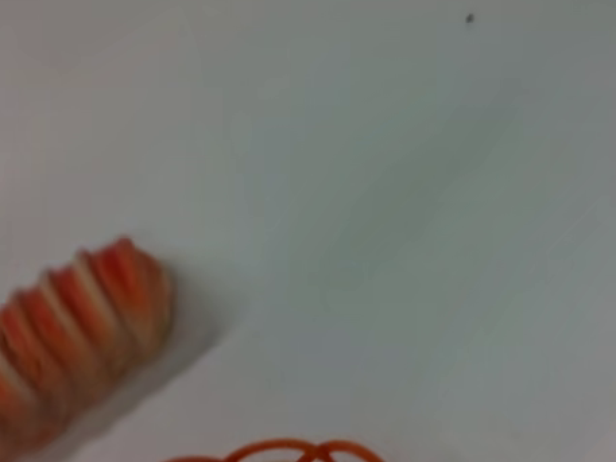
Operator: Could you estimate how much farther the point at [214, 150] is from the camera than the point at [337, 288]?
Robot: 6.9 cm
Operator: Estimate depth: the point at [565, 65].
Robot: 39.2 cm
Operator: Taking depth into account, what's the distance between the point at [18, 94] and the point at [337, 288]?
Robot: 25.7 cm
